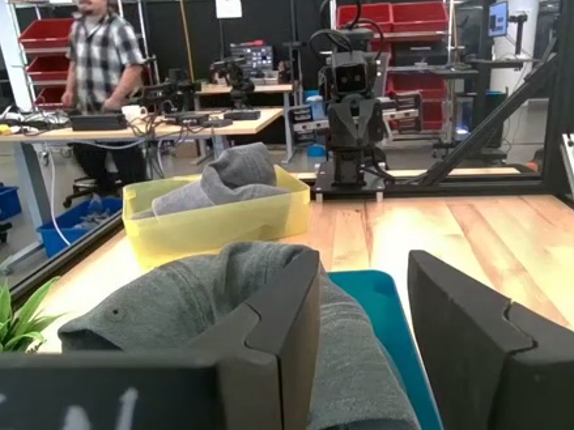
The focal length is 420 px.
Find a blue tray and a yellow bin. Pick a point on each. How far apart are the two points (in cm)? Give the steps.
Blue tray: pixel (366, 284), depth ≈ 35.0 cm
Yellow bin: pixel (174, 235), depth ≈ 57.5 cm
Offset in the image plane ≈ 24.1 cm
Depth offset = 57.5 - 35.0 = 22.5 cm
Total distance = sqrt(offset in the image plane^2 + depth offset^2) = sqrt(24.1^2 + 22.5^2) = 33.0 cm
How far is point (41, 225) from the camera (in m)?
2.989
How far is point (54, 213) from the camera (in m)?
3.094
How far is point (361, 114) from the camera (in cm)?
58.4
